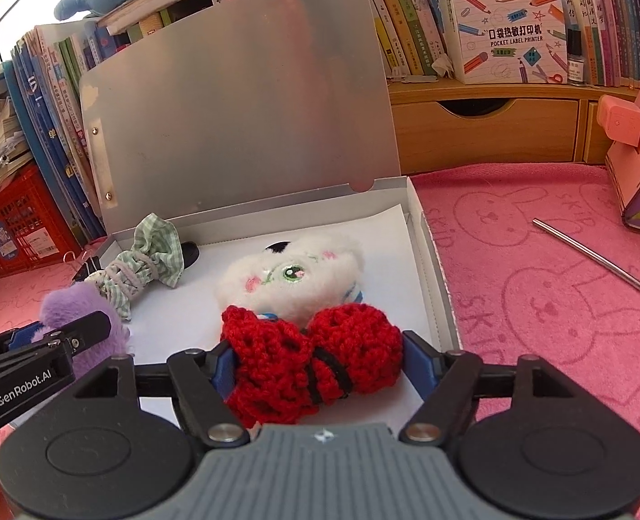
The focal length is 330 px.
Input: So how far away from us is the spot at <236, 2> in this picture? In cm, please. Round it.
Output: 23
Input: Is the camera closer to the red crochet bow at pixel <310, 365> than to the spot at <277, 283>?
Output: Yes.
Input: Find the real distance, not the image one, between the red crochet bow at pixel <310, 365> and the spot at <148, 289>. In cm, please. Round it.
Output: 20
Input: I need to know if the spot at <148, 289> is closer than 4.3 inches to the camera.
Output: No.
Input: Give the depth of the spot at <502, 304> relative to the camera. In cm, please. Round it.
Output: 18
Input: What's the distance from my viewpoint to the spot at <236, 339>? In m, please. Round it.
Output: 0.12
